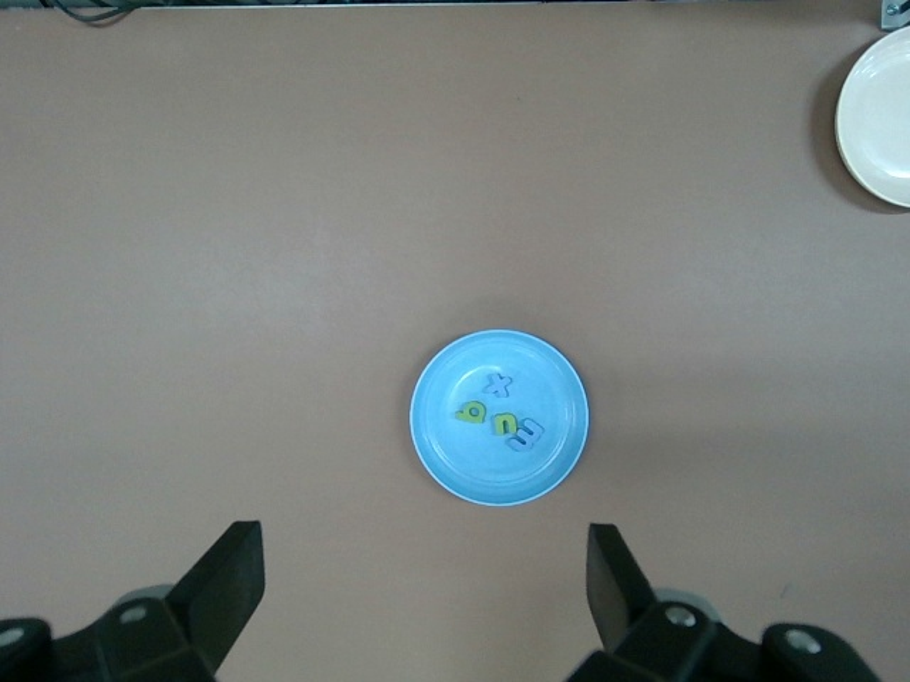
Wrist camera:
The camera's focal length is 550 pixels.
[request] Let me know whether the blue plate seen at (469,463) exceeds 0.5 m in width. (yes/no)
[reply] no
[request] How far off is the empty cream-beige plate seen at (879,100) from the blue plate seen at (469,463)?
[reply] 0.615 m
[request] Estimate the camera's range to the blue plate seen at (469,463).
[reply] 0.642 m
